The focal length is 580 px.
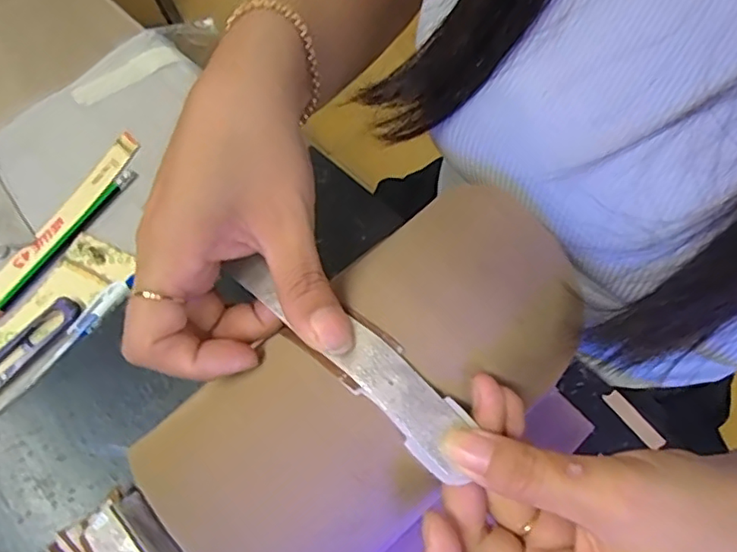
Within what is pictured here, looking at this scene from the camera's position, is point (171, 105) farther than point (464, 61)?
Yes

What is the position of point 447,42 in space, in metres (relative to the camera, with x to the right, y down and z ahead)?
(0.032, -0.092, 0.236)

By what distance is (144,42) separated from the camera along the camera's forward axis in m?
0.498

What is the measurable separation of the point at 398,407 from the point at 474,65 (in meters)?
0.136

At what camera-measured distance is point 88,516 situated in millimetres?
296

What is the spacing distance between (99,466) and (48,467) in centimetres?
2.7

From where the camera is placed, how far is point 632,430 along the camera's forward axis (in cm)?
32.9

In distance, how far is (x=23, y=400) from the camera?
13.25 inches

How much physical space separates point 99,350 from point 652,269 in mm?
297

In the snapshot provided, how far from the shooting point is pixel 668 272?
0.724ft

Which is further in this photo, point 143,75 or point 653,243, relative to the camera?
point 143,75

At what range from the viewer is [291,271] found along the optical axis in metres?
0.215

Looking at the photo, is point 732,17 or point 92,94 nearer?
point 732,17

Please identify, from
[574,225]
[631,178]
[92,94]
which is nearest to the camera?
[631,178]

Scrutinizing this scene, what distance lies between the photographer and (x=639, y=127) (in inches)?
8.18

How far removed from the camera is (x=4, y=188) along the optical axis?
42.8 cm

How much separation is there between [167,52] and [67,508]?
360mm

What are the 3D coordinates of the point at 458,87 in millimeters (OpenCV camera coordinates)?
(37, -76, 242)

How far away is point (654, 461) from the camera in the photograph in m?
0.184

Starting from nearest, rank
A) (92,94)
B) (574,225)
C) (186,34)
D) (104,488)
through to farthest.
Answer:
(574,225) < (104,488) < (92,94) < (186,34)

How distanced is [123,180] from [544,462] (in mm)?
373

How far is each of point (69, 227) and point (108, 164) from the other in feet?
0.186

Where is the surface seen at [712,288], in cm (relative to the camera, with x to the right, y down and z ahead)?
(11.9, 0.4, 19.7)
